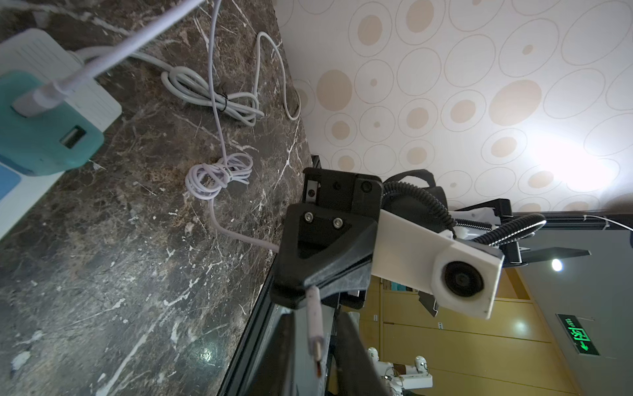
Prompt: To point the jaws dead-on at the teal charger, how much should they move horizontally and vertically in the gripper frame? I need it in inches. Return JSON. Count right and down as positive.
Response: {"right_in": -5.0, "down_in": -2.5}

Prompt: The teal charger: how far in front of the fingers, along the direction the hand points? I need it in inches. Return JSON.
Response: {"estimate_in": 2.0}

